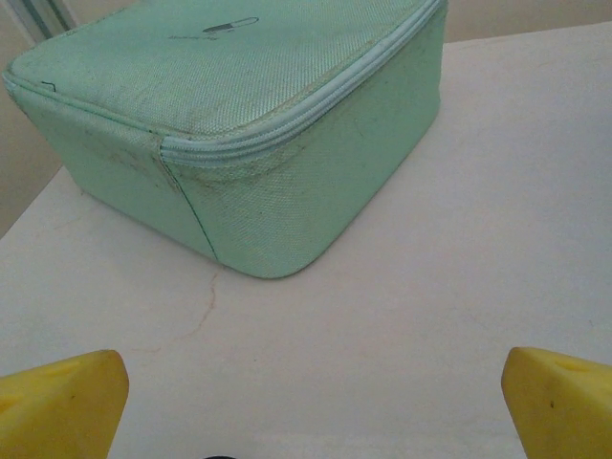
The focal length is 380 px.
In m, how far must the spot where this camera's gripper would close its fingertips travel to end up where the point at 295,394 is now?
0.08

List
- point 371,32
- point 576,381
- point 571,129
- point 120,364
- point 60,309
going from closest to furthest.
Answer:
point 576,381 < point 120,364 < point 371,32 < point 60,309 < point 571,129

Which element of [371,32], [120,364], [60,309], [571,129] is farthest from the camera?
[571,129]

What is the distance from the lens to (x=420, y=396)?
15.3 cm

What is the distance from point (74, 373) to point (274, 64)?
0.16 metres

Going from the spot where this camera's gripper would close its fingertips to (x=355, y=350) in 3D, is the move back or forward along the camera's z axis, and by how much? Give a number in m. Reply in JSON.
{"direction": "forward", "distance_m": 0.078}

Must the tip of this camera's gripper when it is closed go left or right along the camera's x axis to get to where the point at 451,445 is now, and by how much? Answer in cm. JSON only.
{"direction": "right", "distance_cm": 5.3}

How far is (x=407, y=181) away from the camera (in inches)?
9.58

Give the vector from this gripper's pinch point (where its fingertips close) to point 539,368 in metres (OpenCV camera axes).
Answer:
(0.048, -0.005, -0.014)

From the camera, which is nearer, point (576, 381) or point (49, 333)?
point (576, 381)

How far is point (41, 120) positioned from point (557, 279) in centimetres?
31.6

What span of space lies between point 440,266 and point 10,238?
29.8 cm

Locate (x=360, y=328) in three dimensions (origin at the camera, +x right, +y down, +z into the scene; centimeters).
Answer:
(2.5, 4.7, 17.8)

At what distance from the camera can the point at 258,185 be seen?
16.0cm

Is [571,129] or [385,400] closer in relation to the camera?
[385,400]

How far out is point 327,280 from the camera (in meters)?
0.20

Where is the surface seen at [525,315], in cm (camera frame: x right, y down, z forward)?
(9.9, 3.9, 16.9)

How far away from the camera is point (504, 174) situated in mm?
233

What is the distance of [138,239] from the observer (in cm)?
24.7

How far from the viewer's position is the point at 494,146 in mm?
253

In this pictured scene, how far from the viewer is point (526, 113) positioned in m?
0.27

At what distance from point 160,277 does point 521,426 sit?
192 mm

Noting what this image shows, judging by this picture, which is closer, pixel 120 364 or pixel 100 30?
pixel 120 364

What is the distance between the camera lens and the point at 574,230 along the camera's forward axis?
0.644 ft

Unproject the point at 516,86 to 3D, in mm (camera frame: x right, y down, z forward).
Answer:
(170, -115, 301)

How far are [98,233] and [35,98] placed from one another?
0.09m

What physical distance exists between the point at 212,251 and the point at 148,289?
0.159 ft
